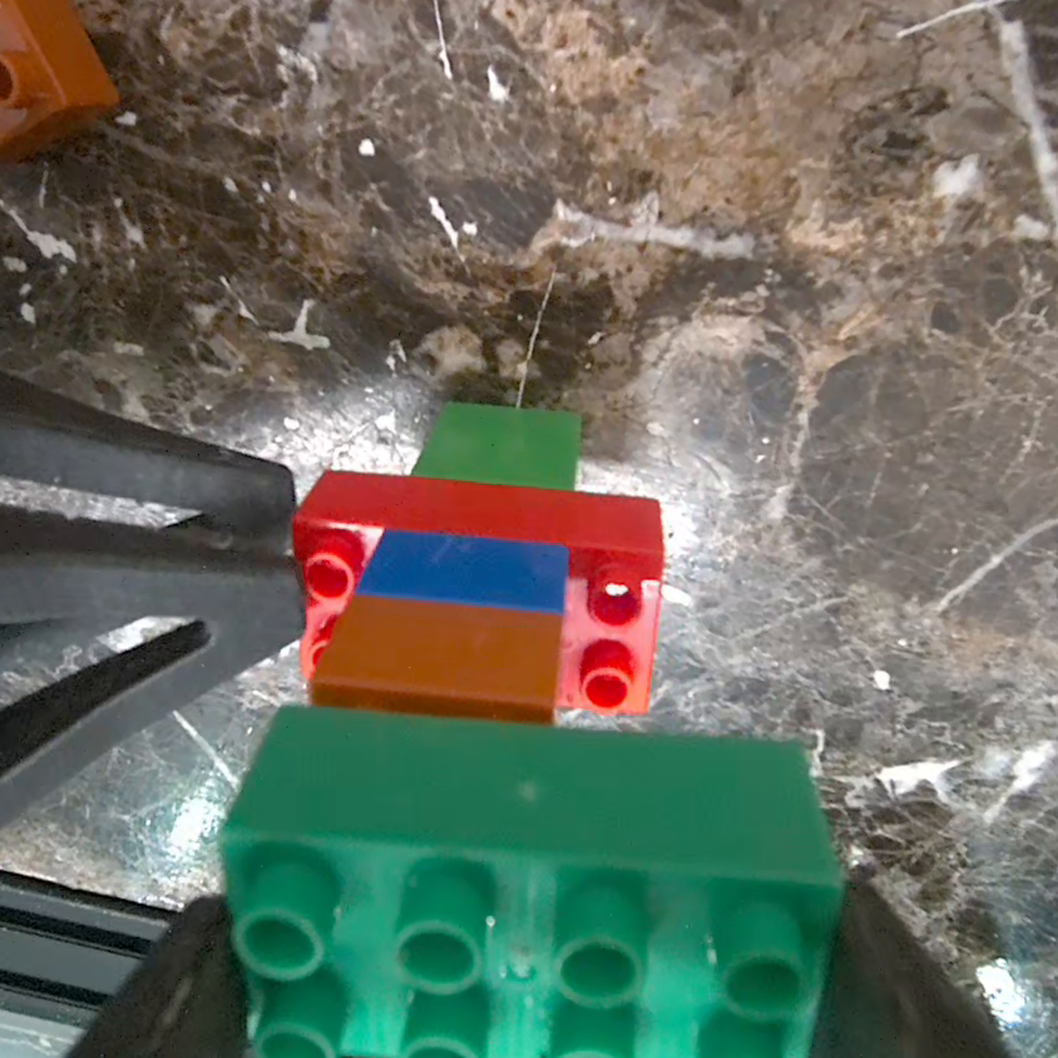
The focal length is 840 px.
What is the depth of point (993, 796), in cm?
22.4
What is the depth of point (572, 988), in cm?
8.3
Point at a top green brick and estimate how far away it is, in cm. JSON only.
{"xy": [490, 444], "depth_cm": 17.3}
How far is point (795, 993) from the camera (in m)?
0.083
